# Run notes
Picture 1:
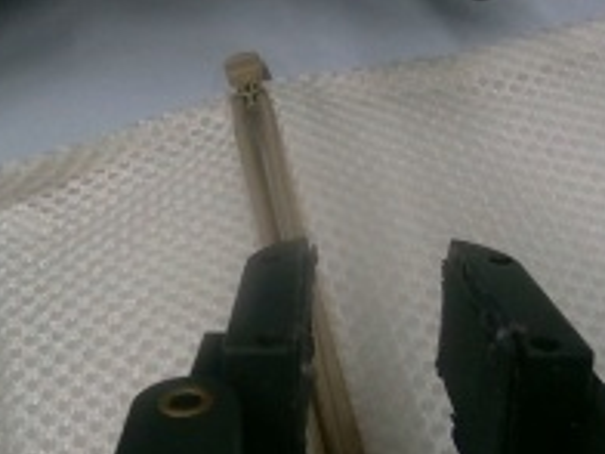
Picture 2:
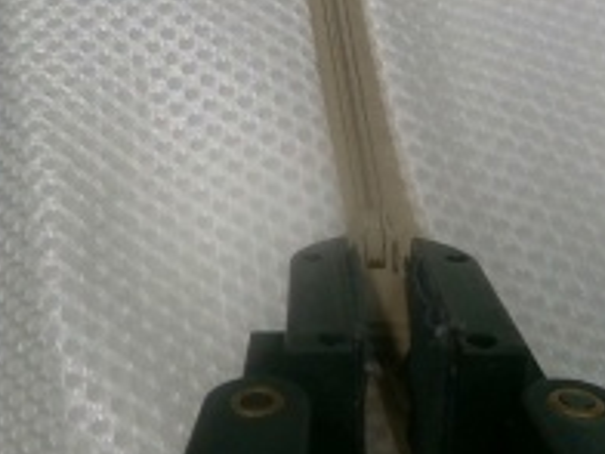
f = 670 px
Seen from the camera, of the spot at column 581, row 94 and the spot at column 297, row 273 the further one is the spot at column 581, row 94.
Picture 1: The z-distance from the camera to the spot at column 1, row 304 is 15.7 centimeters.
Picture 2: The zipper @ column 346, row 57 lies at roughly 12.9 centimeters from the camera.
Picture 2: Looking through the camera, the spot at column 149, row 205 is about 12.1 centimeters away.
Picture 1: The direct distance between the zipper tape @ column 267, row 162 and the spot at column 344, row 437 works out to 7.1 centimeters.
